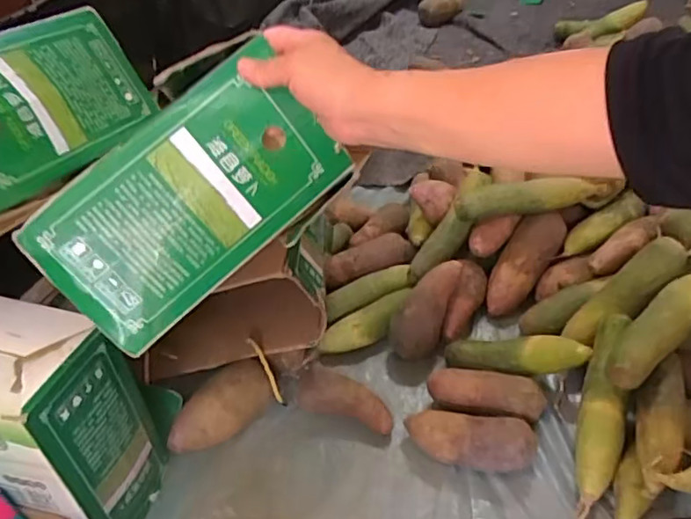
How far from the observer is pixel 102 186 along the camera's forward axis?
46.5 centimetres

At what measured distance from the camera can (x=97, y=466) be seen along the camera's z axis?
25.29 inches

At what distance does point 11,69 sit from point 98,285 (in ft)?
0.726

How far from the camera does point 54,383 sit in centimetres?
57.9

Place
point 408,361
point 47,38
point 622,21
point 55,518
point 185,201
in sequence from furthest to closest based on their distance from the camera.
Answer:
point 622,21 > point 408,361 > point 55,518 > point 47,38 > point 185,201

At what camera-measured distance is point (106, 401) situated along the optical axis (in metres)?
0.647

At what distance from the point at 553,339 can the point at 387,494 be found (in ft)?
0.987

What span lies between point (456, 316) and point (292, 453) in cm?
31.8

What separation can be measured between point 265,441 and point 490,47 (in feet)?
4.945

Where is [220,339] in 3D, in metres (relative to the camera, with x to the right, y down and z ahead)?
(-0.189, 0.121, 0.885)

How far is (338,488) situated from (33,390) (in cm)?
38.5

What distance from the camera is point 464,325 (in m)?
0.904

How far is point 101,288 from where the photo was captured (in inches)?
18.96

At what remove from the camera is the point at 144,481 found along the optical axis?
2.409 feet

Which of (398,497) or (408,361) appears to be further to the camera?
(408,361)

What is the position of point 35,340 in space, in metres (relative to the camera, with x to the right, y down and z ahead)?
(-0.333, 0.087, 0.630)

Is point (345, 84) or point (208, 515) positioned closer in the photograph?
point (345, 84)

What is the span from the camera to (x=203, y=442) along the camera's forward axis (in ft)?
2.573

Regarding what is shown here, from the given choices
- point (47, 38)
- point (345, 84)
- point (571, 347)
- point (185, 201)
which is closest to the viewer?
point (345, 84)

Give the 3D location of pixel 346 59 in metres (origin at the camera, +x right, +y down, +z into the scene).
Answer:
(0.001, -0.145, 0.425)

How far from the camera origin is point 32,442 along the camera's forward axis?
0.568 m

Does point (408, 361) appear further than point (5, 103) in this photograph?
Yes

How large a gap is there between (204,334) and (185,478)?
20.8 centimetres
